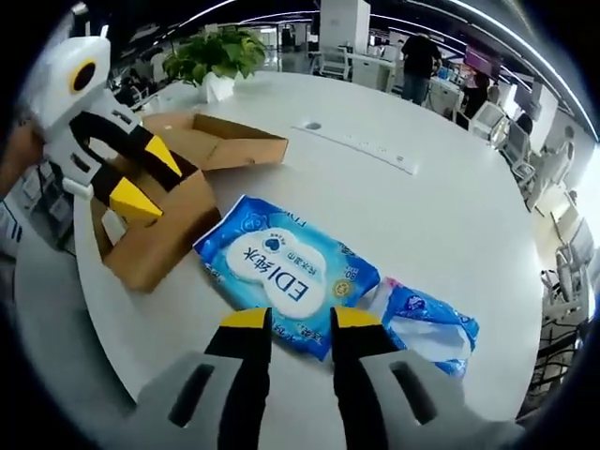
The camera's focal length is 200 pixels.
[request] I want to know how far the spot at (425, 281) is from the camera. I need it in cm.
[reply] Somewhere near 20.5cm.
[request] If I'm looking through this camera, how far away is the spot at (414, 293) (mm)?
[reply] Around 147mm.
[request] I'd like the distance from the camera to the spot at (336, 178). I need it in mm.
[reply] Roughly 314mm.
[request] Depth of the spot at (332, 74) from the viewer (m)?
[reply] Approximately 2.454m.
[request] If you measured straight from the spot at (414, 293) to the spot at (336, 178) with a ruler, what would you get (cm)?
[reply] 21.9cm
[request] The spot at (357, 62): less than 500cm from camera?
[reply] Yes.
